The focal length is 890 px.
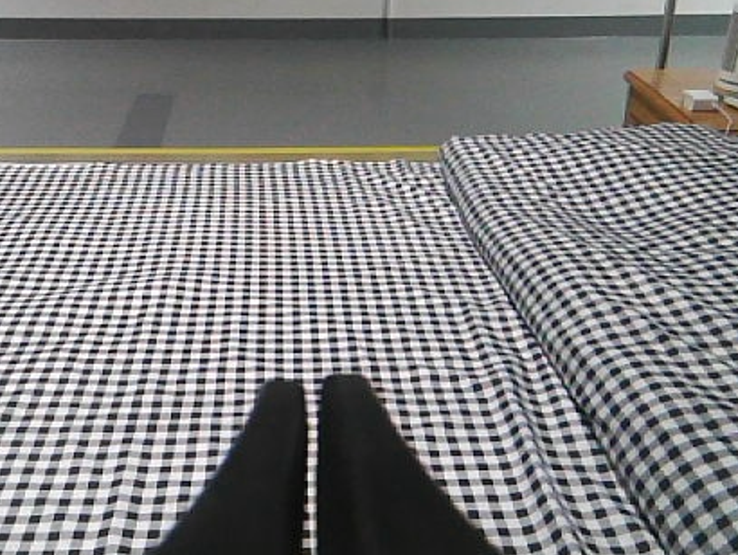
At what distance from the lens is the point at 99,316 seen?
105.7 cm

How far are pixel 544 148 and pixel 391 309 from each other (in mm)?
490

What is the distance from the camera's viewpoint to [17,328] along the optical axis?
102.6 cm

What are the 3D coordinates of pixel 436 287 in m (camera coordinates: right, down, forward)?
(0.085, 0.013, 1.145)

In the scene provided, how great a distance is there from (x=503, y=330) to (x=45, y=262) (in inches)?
24.11

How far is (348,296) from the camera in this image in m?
1.116

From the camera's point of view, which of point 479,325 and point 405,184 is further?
point 405,184

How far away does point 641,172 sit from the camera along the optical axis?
4.311 ft

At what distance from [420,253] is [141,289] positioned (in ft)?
1.244

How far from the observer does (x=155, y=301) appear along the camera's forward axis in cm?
109.4

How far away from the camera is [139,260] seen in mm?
1193

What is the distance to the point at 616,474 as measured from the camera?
82.3 cm

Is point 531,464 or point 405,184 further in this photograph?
point 405,184

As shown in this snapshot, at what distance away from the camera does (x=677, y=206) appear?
121.0 centimetres

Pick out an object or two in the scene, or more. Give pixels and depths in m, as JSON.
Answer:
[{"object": "bed", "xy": [29, 291], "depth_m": 1.111}]

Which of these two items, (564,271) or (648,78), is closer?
(564,271)

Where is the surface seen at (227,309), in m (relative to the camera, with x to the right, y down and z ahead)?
(-0.172, 0.039, 1.079)

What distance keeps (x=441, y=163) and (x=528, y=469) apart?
0.758 metres
